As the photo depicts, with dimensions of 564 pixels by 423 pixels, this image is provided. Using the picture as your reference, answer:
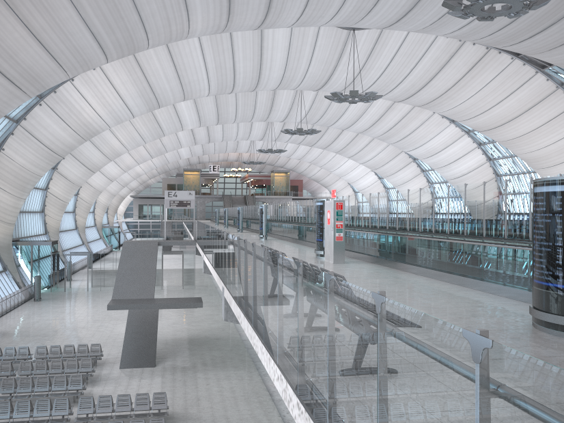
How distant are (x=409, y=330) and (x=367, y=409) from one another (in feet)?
2.47

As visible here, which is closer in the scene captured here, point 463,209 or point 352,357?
point 352,357

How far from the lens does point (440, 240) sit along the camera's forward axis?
13.1 metres

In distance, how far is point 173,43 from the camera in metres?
40.8

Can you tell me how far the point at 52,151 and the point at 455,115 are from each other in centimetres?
3322

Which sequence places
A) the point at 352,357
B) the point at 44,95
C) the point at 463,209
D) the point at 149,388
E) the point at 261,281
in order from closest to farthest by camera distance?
the point at 352,357 < the point at 261,281 < the point at 463,209 < the point at 149,388 < the point at 44,95

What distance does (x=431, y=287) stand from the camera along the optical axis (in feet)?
38.5

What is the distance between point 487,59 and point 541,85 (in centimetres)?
512

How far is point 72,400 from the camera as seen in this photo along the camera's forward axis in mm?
21016

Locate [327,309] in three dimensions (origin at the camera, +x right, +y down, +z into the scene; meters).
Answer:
(0.29, 0.62, 3.82)

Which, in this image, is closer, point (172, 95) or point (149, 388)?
point (149, 388)

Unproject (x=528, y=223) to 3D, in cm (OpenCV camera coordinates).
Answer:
(514, 24, 1242)

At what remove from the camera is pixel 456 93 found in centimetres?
4874

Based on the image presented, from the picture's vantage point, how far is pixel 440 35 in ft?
119

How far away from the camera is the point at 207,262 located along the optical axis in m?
19.6

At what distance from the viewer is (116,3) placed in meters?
25.6

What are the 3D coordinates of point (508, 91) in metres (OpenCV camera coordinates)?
(17.91, -9.45, 47.25)

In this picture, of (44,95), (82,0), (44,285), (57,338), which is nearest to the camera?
(82,0)

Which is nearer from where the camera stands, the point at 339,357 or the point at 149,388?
the point at 339,357

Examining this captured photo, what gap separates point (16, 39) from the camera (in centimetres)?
2507

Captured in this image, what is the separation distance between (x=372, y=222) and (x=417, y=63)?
26601mm

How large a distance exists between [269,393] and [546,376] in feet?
69.8

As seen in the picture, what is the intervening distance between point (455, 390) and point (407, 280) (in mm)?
11122
